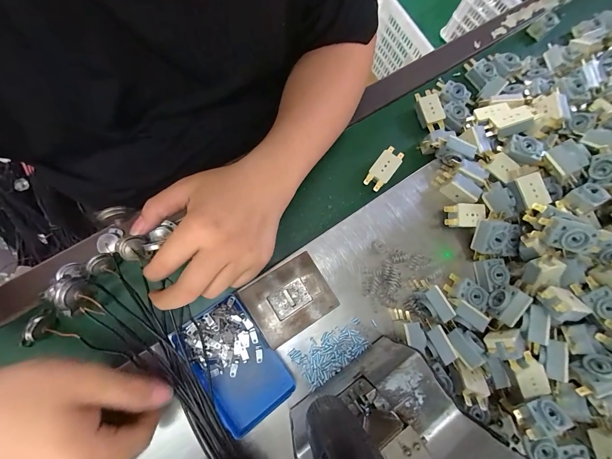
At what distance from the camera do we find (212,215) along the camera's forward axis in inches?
8.52

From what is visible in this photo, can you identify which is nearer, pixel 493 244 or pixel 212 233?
pixel 212 233

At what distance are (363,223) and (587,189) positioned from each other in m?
0.237

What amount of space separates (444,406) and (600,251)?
0.234 metres

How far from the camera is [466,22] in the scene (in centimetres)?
132.6

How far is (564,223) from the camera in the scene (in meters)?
0.272

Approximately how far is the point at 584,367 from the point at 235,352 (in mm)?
336

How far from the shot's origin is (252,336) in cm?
27.8

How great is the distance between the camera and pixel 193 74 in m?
0.287

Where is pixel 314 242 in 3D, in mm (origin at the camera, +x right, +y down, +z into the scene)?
(9, 16, 316)

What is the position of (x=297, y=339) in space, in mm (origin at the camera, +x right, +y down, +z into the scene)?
(-9, 115, 287)

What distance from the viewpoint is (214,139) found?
0.316 metres

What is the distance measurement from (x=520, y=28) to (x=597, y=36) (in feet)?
0.330

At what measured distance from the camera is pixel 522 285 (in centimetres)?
29.3

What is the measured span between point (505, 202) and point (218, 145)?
33.4cm

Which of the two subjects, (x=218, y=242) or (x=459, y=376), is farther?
(x=459, y=376)

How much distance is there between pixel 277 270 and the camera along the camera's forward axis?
275mm

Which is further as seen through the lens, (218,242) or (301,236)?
(301,236)

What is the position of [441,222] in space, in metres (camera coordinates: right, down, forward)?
(0.169, -0.009, 0.342)

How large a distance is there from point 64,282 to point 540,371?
43.1 centimetres

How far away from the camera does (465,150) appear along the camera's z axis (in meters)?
0.328
